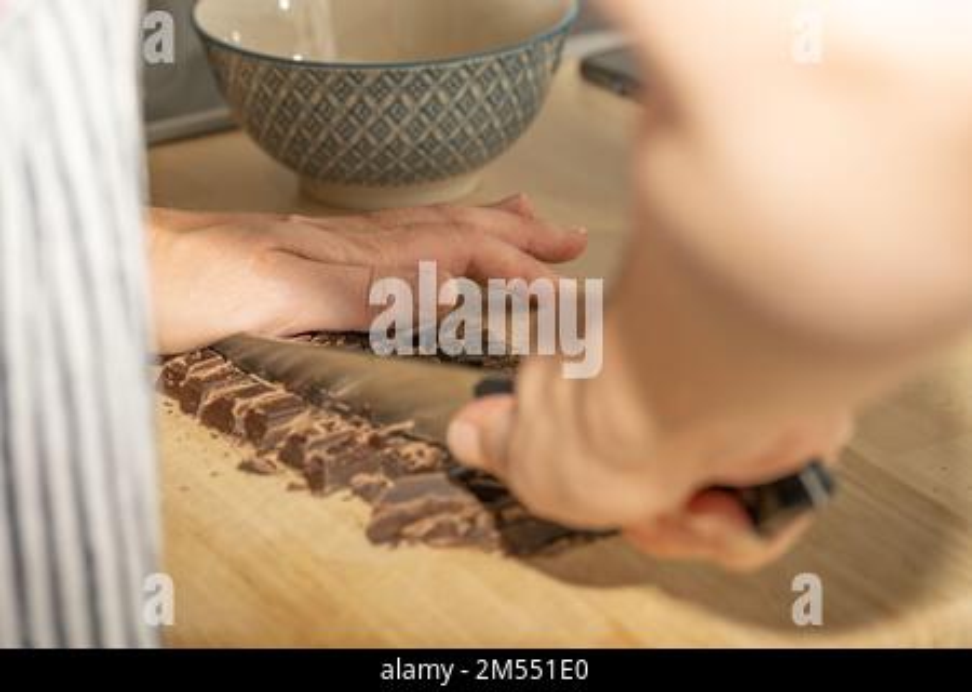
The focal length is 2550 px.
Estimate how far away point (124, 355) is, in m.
0.881
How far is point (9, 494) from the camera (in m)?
0.878
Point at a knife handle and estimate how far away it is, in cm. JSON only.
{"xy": [752, 498], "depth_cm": 90.4}
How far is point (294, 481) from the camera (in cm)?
106.8
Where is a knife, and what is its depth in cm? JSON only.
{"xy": [448, 396], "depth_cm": 105.4}
